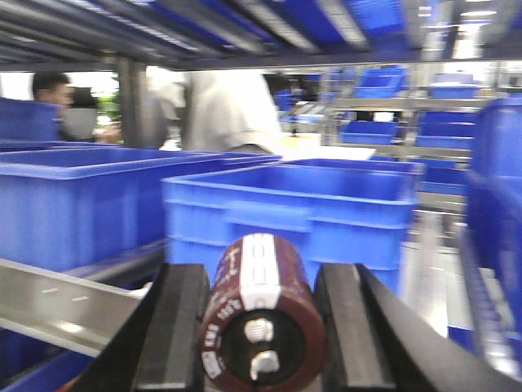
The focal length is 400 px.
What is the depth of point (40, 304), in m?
0.595
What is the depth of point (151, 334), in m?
0.090
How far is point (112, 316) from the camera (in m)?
0.546
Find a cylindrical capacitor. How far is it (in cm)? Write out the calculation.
Location: (262, 343)
Edges: (205, 312), (317, 312)
Size in the image = 317 - 205 = 112 px
True size ≈ 2.8 cm
Distance from the camera = focal length · true size / size in the image = 400 · 2.8 / 112 = 10.0 cm
